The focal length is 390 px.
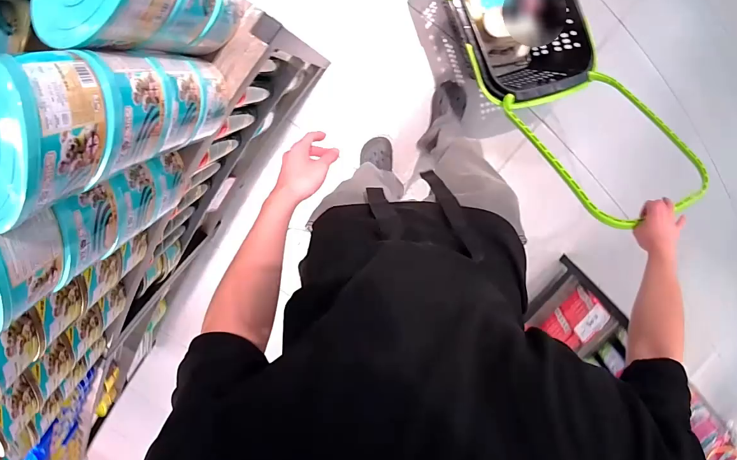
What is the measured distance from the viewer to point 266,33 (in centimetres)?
51.2

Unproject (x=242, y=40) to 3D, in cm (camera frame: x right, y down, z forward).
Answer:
(-18.9, -28.1, 51.2)

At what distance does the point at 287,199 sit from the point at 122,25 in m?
0.319

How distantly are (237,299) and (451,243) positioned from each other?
0.286 metres

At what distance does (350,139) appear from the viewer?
4.656 feet

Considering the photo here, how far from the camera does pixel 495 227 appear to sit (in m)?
0.612

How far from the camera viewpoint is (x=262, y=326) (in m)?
0.461

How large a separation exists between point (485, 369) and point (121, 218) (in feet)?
1.419

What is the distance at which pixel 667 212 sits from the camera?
1.908 ft

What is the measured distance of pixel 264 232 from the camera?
493 mm

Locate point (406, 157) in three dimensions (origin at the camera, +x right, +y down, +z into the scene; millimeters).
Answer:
(139, -268, 1434)

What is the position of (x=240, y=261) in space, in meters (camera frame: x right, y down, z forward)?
(-0.162, 0.040, 0.478)

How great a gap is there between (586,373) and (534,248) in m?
1.464

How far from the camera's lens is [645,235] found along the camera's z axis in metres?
0.575

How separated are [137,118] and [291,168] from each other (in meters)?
0.269

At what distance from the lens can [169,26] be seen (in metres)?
0.343

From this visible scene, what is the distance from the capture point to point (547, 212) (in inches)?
60.74
